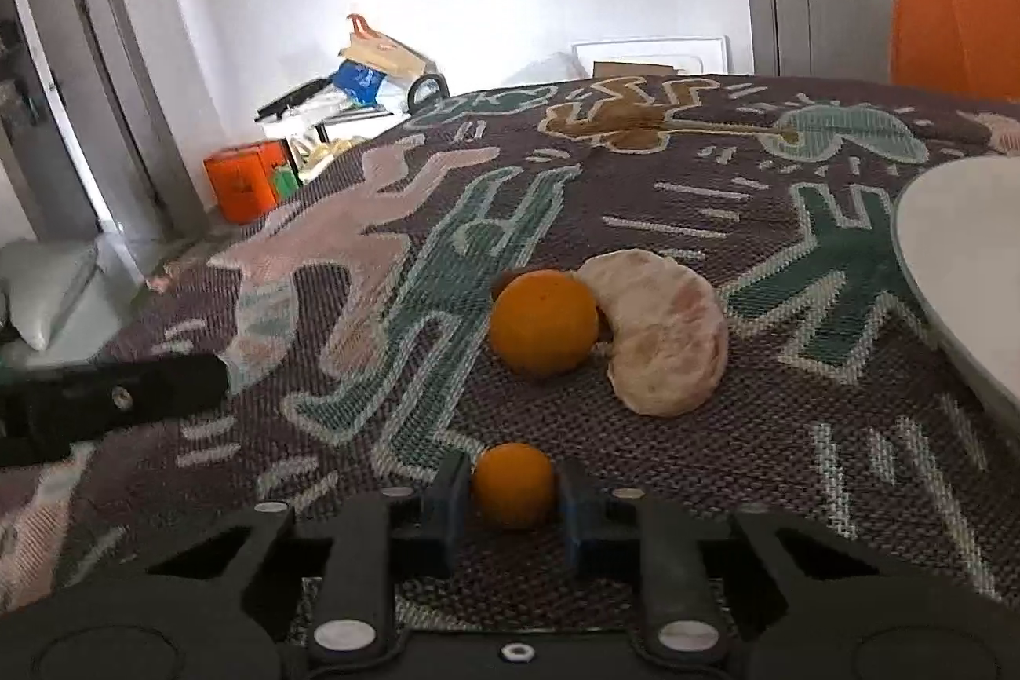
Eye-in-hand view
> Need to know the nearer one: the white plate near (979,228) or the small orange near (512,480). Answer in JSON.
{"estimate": "small orange"}
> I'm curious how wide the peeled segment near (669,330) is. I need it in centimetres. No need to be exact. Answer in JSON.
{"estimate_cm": 4}
